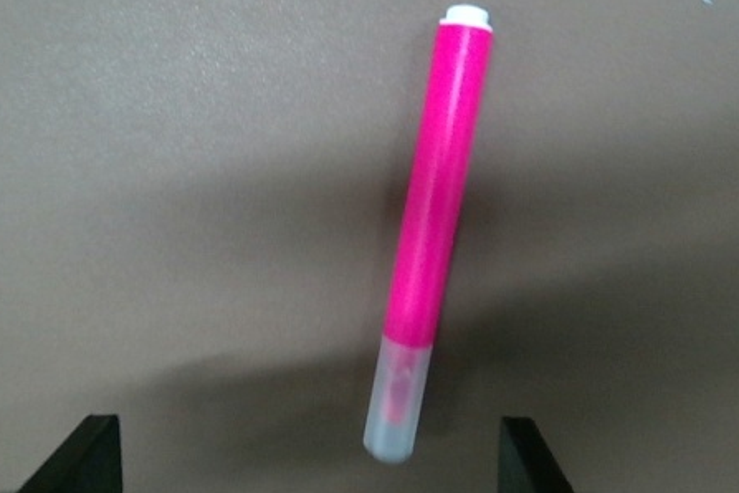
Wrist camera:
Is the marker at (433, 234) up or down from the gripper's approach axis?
up
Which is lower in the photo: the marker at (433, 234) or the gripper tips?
the gripper tips
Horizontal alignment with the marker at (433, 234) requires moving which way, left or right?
right
